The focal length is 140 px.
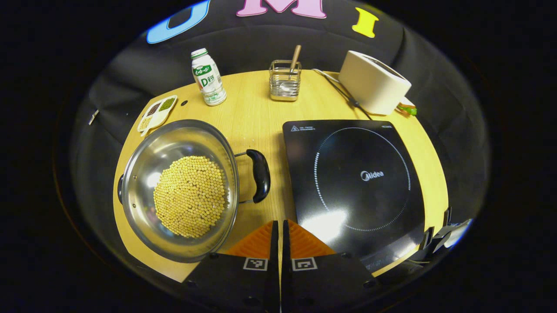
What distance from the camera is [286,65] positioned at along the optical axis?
0.448 metres

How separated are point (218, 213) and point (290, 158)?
15.9cm

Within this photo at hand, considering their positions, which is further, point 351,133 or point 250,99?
point 250,99

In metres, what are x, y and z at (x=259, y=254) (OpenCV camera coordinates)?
(-0.014, 0.077, 0.076)

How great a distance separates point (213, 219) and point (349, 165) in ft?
0.799

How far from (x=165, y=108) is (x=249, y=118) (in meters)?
0.336

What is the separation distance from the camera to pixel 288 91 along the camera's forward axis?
1.018ft

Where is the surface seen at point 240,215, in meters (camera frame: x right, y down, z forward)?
(-0.064, 0.109, 0.212)

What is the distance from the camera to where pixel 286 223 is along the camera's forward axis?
13.0cm

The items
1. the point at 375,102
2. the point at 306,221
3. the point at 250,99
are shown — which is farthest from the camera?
the point at 250,99

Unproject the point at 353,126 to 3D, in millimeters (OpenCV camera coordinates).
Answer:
(141, -68, 229)

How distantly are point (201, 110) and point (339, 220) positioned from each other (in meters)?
0.434

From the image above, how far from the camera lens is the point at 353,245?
13.9 cm

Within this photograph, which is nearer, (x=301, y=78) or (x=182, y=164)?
(x=182, y=164)

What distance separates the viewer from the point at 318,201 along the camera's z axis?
0.172 metres

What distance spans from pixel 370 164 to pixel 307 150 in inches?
4.31

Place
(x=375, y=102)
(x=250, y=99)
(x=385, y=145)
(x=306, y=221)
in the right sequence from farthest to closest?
1. (x=250, y=99)
2. (x=375, y=102)
3. (x=385, y=145)
4. (x=306, y=221)

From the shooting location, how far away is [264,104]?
1.107ft

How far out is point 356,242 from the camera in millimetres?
140

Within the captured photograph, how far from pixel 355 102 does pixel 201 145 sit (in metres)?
0.395

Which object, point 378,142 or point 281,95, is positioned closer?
point 378,142

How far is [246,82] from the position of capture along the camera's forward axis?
402 millimetres

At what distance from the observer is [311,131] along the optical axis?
0.223m
